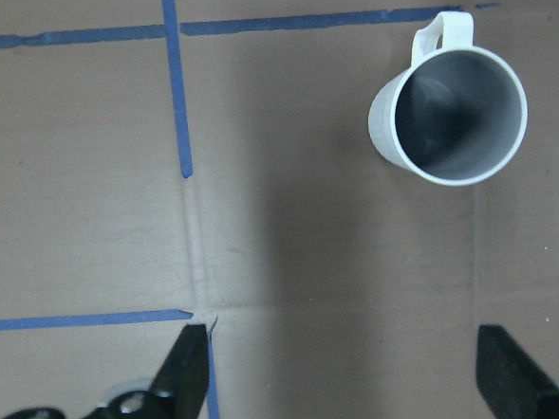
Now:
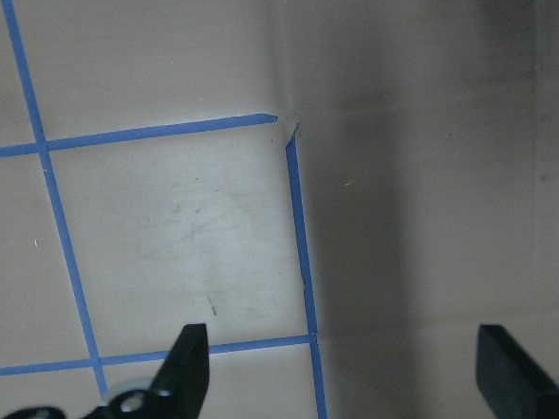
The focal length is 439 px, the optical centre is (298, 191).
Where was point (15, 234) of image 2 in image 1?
out of view
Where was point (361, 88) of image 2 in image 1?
[284, 290]
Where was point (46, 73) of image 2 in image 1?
out of view
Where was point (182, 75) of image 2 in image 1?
[91, 266]
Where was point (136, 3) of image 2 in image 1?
[44, 191]
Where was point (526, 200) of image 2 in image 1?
[462, 413]
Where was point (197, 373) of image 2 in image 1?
on the gripper
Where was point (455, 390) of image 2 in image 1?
out of view
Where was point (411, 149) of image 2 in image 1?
[338, 354]
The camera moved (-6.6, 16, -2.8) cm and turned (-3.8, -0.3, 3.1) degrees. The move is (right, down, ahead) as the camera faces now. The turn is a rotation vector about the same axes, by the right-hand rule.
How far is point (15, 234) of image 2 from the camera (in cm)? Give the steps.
In image 1: out of view, so can't triangulate
Estimated depth ≈ 44.8 cm
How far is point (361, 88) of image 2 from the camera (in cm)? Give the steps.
In image 1: (284, 290)
Lens distortion: small
Without the rotation = (284, 290) rotated by (3.8, 0.3, -3.1) degrees = (291, 260)
Disparity in y = 260 − 88 = 172 px
Pixels from centre = 260 − 191 = 69 px
Depth = (focal length × move down − pixels from centre × move ahead) / disparity = (439 × 16 − 69 × (-2.8)) / 172 = (7024 − (-193.2)) / 172 = 7217.2 / 172 = 42.0 cm
